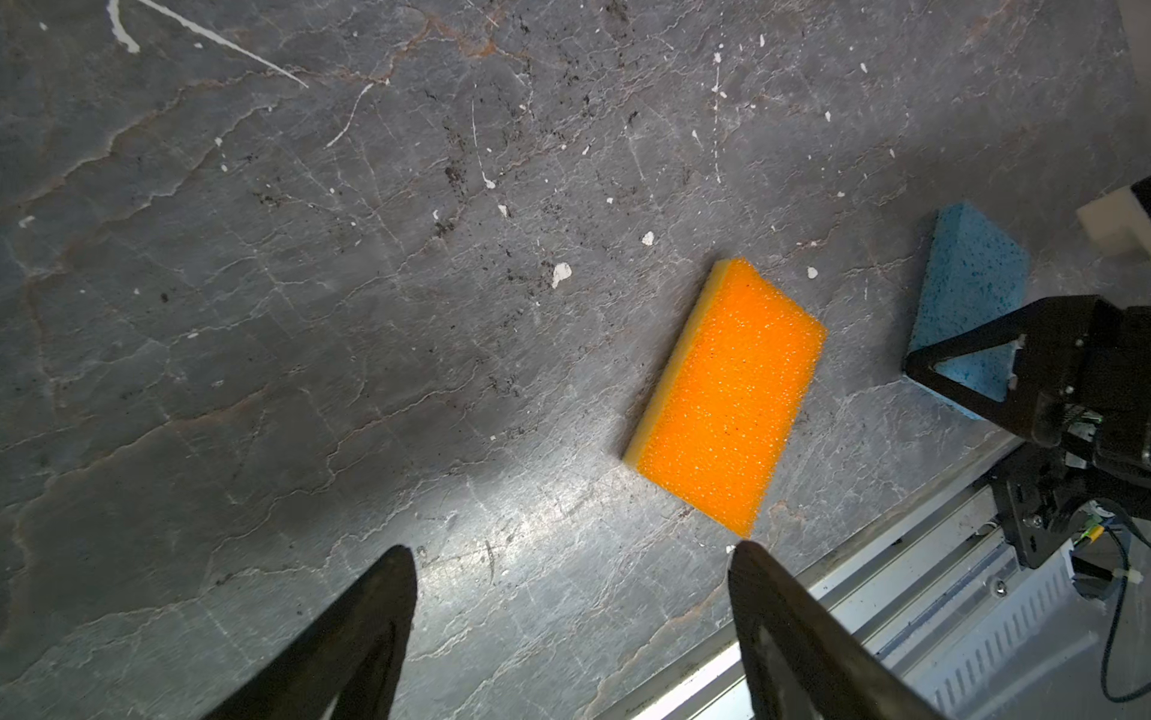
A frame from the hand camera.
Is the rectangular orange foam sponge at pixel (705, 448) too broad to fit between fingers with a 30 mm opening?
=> Yes.
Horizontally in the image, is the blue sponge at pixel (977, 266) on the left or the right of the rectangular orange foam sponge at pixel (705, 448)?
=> Right.
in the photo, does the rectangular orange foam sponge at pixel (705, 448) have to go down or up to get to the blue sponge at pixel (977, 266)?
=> Up.
